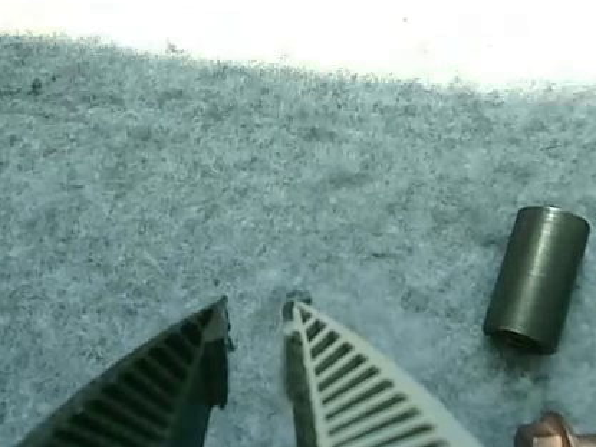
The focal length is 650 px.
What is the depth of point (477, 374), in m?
0.167
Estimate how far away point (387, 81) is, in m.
0.197
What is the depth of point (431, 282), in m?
0.176
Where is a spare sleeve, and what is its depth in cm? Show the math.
Location: (537, 278)
Endpoints: (517, 347), (557, 207)
Size in pixels = sqrt((557 - 517)**2 + (347 - 207)**2) = 146 px
Actual size ~ 3.7 cm
Distance = focal length * actual size / size in pixels = 650 * 3.7 / 146 = 16.5 cm
